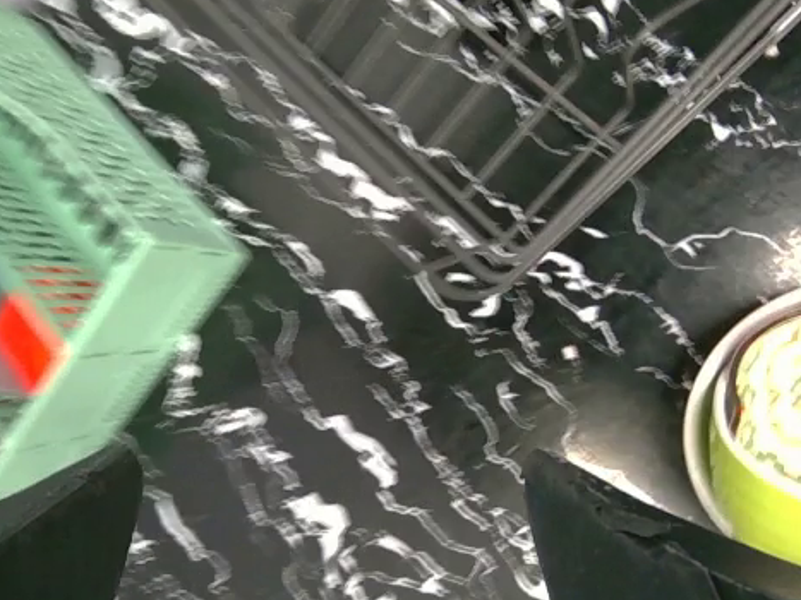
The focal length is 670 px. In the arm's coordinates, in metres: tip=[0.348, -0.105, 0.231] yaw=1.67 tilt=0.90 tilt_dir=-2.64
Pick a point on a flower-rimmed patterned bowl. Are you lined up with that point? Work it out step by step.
Flower-rimmed patterned bowl: at (786, 419)
Spot straight below the gripper: (522, 392)
Gap right in the image ≈ 0.111 m
Gap up in the image ≈ -0.003 m
Image right, in the arm's axes = (cos(yaw), sin(yaw)) = (cos(1.67), sin(1.67)) = (-0.099, 0.995)
Image up, in the arm's axes = (-sin(yaw), cos(yaw)) = (-0.995, -0.099)
Move = gap right * image right + gap up * image up = 0.111 * (-0.099, 0.995) + (-0.003) * (-0.995, -0.099) = (-0.008, 0.111) m
New position = tip + move = (0.348, -0.105) + (-0.008, 0.111) = (0.340, 0.006) m
Length of the move = sqrt((-0.008)^2 + 0.111^2) = 0.111 m
Lined up (within 0.02 m)? 0.111 >= 0.02, so no
